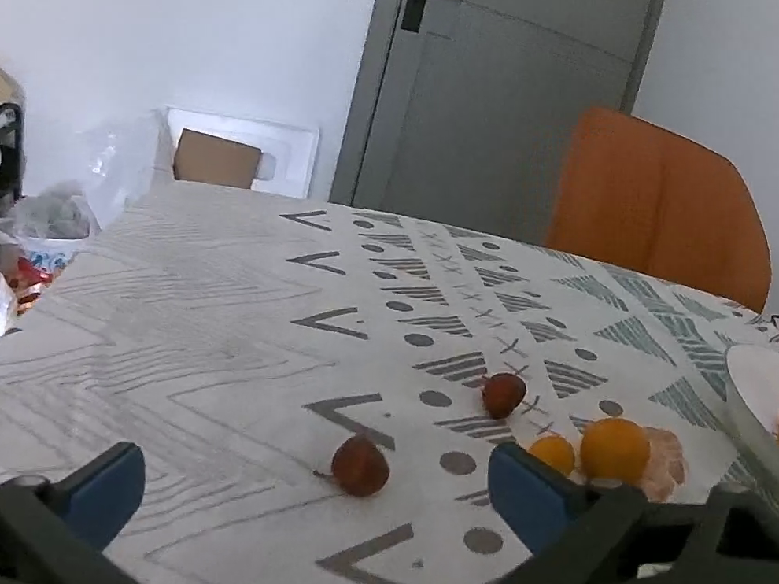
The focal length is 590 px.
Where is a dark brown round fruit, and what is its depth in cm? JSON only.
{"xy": [358, 465], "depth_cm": 23.4}
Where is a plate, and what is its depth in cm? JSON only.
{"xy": [765, 376], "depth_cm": 37.5}
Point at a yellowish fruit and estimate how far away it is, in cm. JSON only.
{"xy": [616, 444], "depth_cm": 26.4}
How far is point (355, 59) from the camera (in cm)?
158.0
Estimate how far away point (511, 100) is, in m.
1.64
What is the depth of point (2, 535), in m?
0.08
